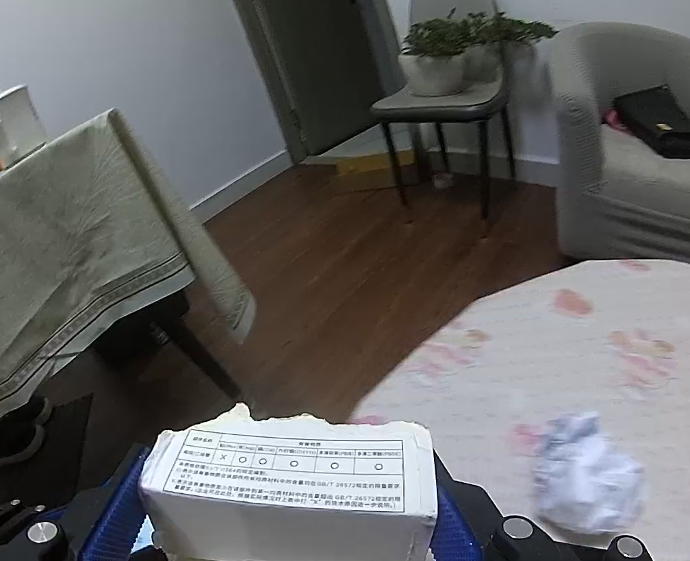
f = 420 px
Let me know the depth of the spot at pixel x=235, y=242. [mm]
1728 mm
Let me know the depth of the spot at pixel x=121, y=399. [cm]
106.5 cm
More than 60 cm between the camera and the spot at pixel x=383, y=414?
no
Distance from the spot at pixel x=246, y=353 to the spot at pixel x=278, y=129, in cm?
158.8 cm
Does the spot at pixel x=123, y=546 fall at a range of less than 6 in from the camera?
yes
